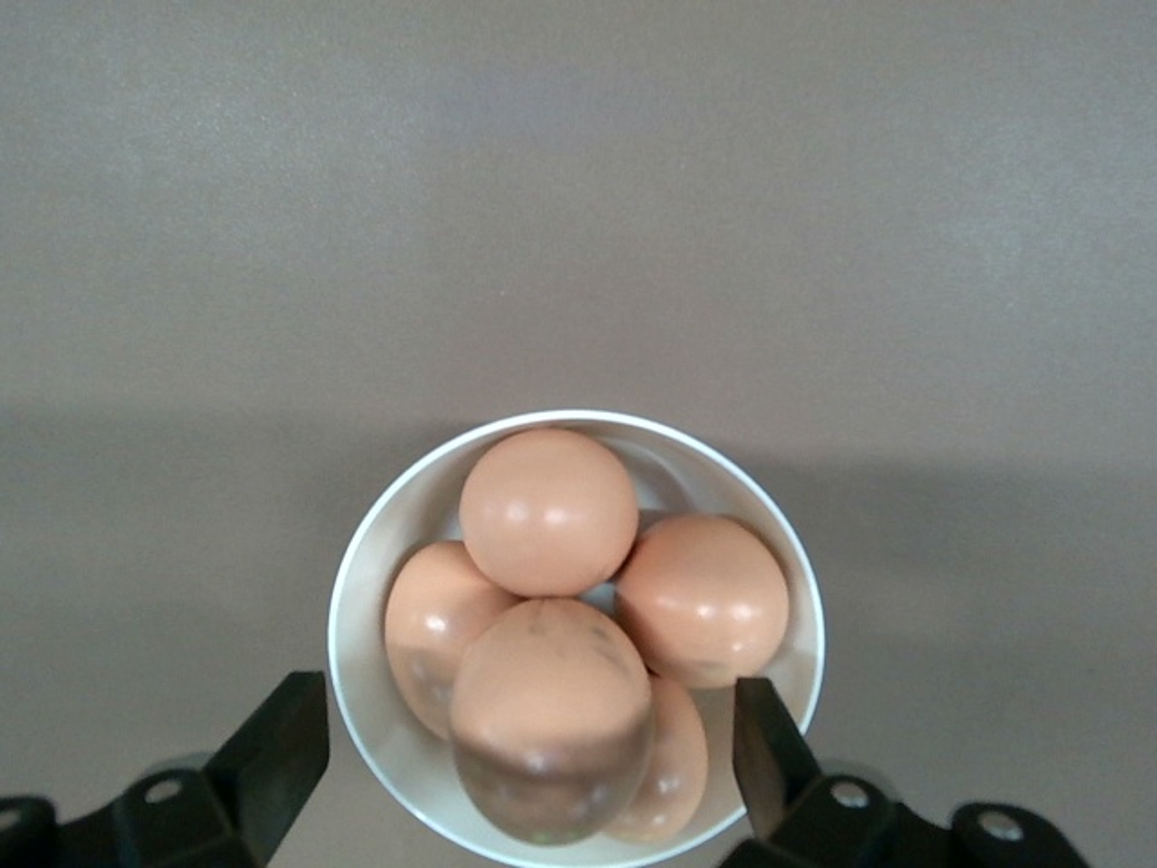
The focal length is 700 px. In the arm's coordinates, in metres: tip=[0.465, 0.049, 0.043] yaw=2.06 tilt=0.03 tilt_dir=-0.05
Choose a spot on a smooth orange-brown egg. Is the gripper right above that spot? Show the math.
Smooth orange-brown egg: at (552, 718)
Where the gripper would land: (536, 691)
Error right in the picture ≈ 0.004 m
Error up in the picture ≈ 0.010 m, after correcting for the viewing angle (in raw pixels, the point is below the landing spot)
Picture right, in the arm's axes = (cos(yaw), sin(yaw)) = (cos(2.06), sin(2.06)) = (-0.470, 0.883)
Picture up, in the arm's axes = (-sin(yaw), cos(yaw)) = (-0.883, -0.470)
Move = error right × picture right + error up × picture up = 0.004 × (-0.470, 0.883) + 0.010 × (-0.883, -0.470) = (-0.011, -0.001) m
Goal = tip + move = (0.465, 0.049) + (-0.011, -0.001) = (0.454, 0.048) m
Length of the move = √((-0.011)² + (-0.001)²) = 0.011 m
Lined up (within 0.02 m)? 0.011 < 0.02, so yes
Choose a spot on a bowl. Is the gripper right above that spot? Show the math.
Bowl: at (680, 474)
Where the gripper would land: (536, 691)
Error right in the picture ≈ 0.038 m
Error up in the picture ≈ 0.043 m
Picture right, in the arm's axes = (cos(yaw), sin(yaw)) = (cos(2.06), sin(2.06)) = (-0.470, 0.883)
Picture up, in the arm's axes = (-sin(yaw), cos(yaw)) = (-0.883, -0.470)
Move = error right × picture right + error up × picture up = 0.038 × (-0.470, 0.883) + 0.043 × (-0.883, -0.470) = (-0.056, 0.013) m
Goal = tip + move = (0.465, 0.049) + (-0.056, 0.013) = (0.409, 0.062) m
Length of the move = √((-0.056)² + 0.013²) = 0.057 m
Lined up (within 0.02 m)? 0.057 ≥ 0.02, so no
